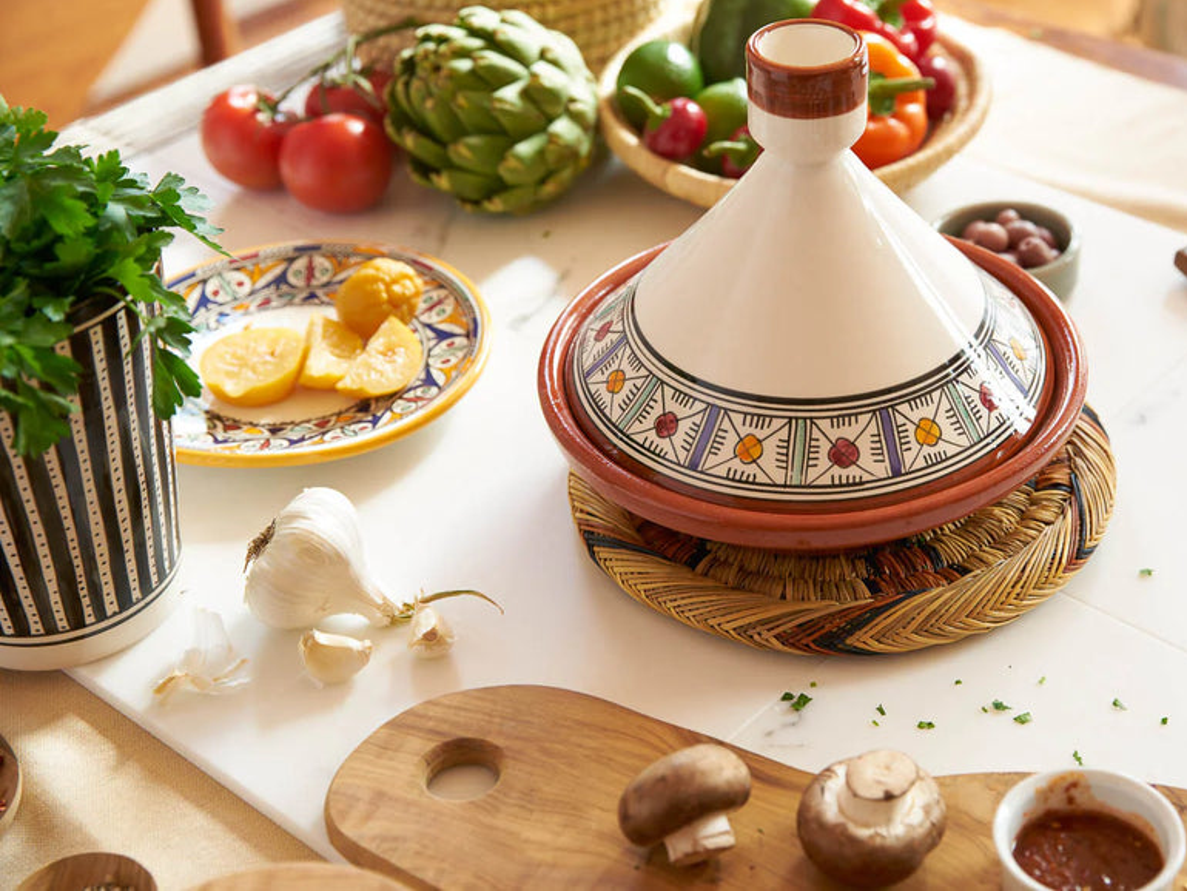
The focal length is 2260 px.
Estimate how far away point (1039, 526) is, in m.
1.131
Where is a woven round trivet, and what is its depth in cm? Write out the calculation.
Position in the image: (877, 575)
Opposite edges: (623, 589), (1099, 538)
Apparent span = sqrt((1099 - 623)^2 + (589 - 538)^2) = 479 px
Physical span ≈ 23.6 cm
Distance = focal length * physical span / apparent span = 2260 * 23.6 / 479 = 111.3 cm
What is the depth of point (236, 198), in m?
1.496
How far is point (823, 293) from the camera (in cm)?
107.3
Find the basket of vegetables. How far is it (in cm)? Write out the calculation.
Position in the image: (708, 88)
Opposite edges: (600, 104), (976, 60)
Apparent span = sqrt((976 - 600)^2 + (104 - 60)^2) = 379 px
Physical span ≈ 24.0 cm
Distance = focal length * physical span / apparent span = 2260 * 24.0 / 379 = 143.1 cm
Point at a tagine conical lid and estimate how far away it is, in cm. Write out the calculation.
Position in the image: (807, 339)
Opposite edges: (548, 413), (1028, 279)
Apparent span = sqrt((1028 - 548)^2 + (413 - 279)^2) = 498 px
Physical span ≈ 23.9 cm
Distance = focal length * physical span / apparent span = 2260 * 23.9 / 498 = 108.5 cm
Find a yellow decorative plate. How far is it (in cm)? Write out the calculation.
Position in the image: (310, 409)
Opposite edges: (178, 412), (486, 326)
Apparent span = sqrt((486 - 178)^2 + (412 - 326)^2) = 320 px
Physical span ≈ 18.2 cm
Distance = focal length * physical span / apparent span = 2260 * 18.2 / 320 = 128.5 cm
